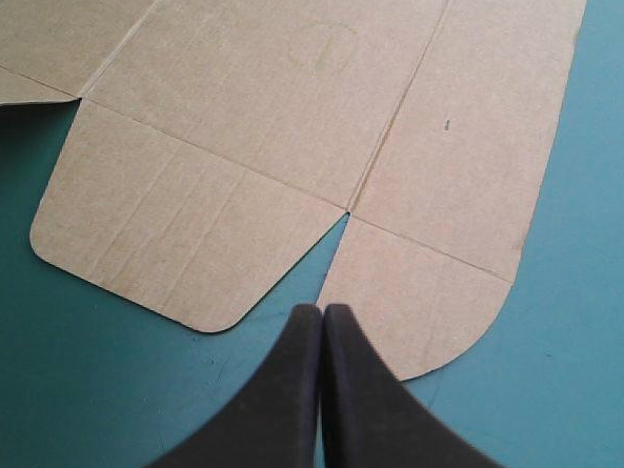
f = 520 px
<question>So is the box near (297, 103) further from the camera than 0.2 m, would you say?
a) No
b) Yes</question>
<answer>b</answer>
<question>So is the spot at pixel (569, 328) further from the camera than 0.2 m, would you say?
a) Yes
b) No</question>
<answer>a</answer>
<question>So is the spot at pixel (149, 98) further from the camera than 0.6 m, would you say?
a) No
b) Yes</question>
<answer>a</answer>
